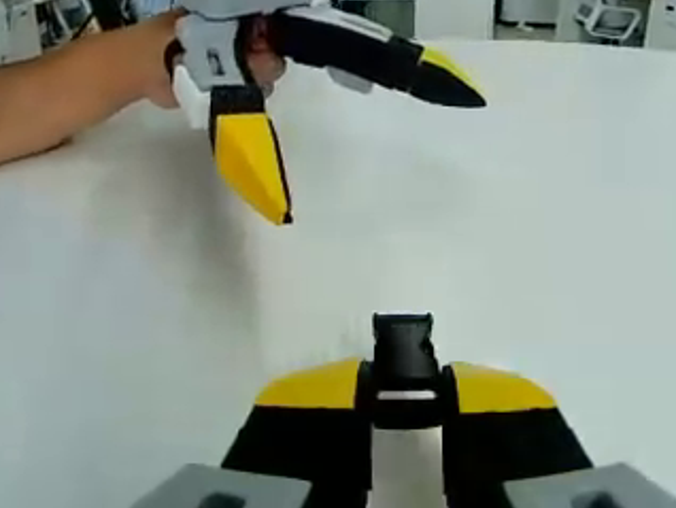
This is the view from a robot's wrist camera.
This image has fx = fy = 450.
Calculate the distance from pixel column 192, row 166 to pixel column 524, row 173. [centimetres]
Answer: 22.2
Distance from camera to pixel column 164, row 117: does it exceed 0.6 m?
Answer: no
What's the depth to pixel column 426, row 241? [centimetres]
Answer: 22.1
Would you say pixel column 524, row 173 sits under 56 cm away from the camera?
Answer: yes
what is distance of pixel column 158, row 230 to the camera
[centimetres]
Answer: 23.9
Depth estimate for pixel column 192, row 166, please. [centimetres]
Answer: 29.4
